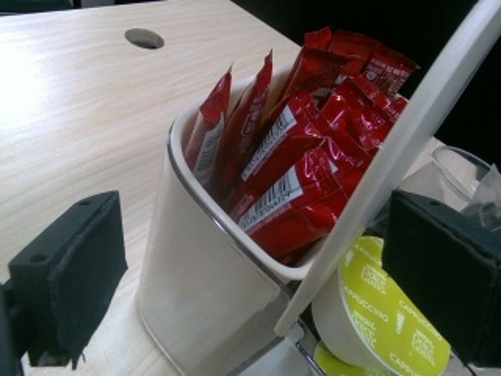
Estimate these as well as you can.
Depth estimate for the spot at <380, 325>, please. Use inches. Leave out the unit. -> 4.8
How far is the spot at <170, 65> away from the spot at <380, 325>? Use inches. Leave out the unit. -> 14.3
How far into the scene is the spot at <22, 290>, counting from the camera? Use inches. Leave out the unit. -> 2.3
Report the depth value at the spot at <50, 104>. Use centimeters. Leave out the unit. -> 28.6
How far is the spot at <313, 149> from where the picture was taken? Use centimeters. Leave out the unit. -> 11.2
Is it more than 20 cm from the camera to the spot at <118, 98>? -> Yes.
